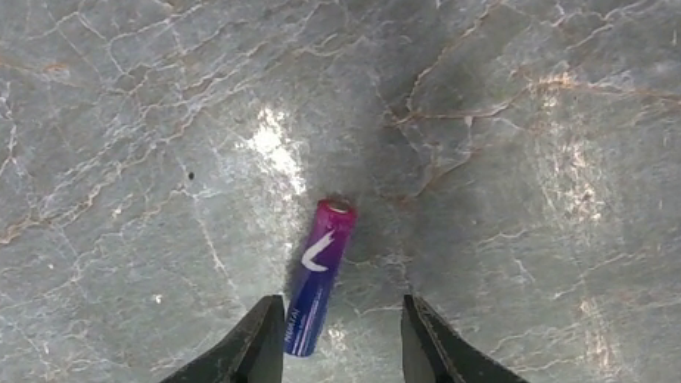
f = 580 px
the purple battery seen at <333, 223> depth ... 15 cm
